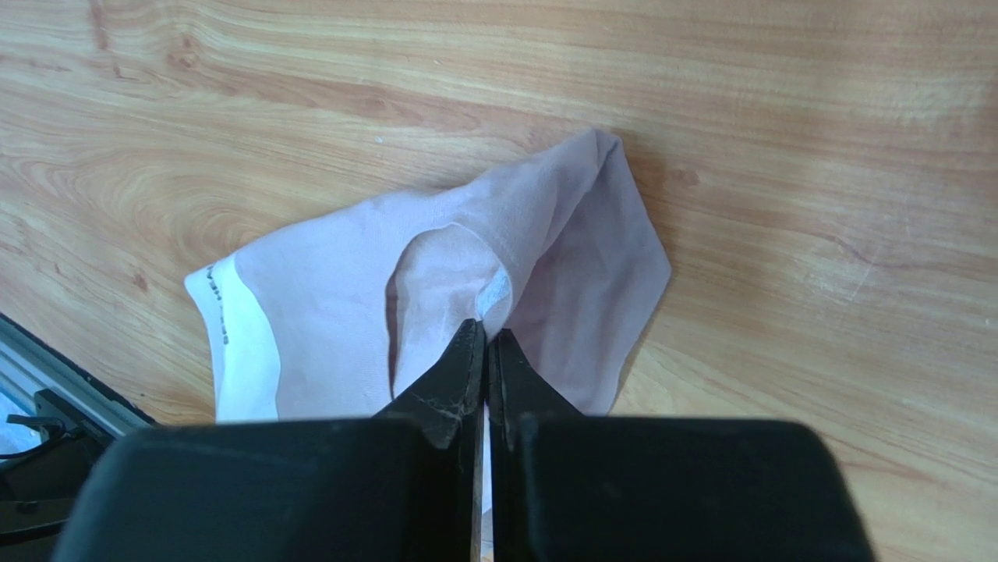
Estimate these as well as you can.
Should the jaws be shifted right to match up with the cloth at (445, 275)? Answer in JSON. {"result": false}
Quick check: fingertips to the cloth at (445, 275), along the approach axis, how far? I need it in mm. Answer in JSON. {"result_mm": 61}
